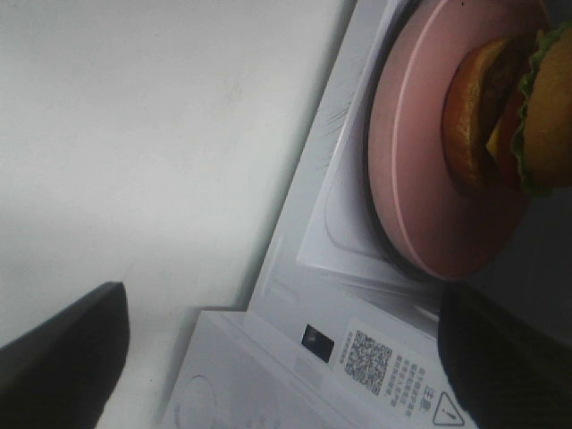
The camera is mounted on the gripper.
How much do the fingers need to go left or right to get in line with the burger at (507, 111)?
right by 0.142 metres
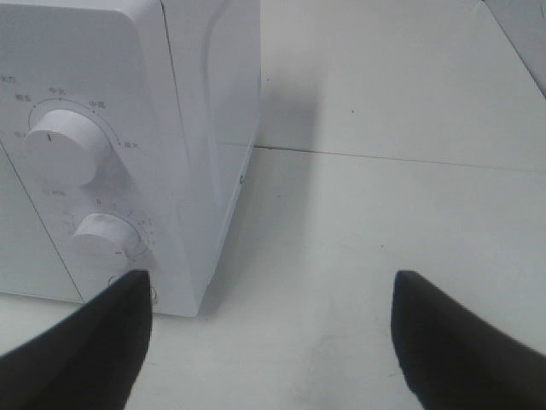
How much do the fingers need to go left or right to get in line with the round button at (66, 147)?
left by 0.098 metres
